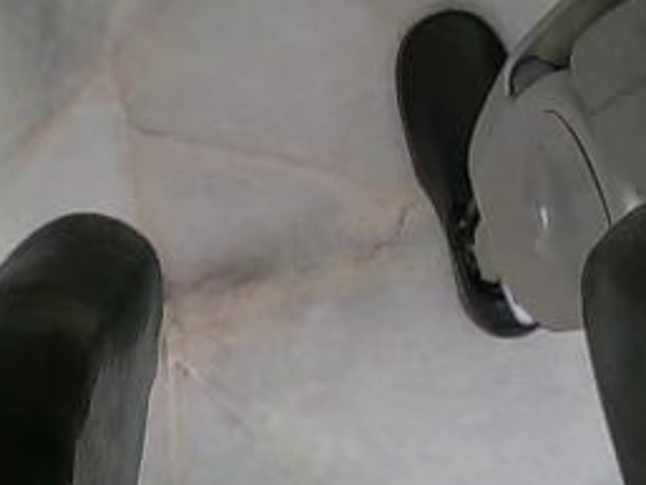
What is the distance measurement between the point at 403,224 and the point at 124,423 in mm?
521

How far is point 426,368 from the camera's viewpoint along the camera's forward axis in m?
0.621

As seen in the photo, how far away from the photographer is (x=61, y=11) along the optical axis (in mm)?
579

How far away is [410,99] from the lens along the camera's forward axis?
22.69 inches

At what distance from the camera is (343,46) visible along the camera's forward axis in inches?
22.80

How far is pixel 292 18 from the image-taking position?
57.6cm

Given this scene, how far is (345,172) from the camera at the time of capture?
23.45 inches

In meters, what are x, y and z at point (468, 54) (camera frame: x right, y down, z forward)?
(0.082, -0.106, 0.568)

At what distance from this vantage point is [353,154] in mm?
593

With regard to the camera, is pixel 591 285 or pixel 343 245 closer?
pixel 591 285

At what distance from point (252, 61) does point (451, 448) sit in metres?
0.267

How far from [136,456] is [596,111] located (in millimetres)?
171

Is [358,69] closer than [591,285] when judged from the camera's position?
No

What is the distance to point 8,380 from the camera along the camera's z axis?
71 mm

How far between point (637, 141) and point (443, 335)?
41.8 cm

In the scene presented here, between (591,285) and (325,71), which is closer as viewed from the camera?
(591,285)

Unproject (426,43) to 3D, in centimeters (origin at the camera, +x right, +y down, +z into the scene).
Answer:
(5.8, -11.2, 57.2)

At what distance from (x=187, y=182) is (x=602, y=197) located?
38.5cm

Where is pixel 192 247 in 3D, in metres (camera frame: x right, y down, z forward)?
(-0.079, 0.003, 0.610)

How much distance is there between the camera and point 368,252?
0.607m

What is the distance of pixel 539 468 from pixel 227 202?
255mm
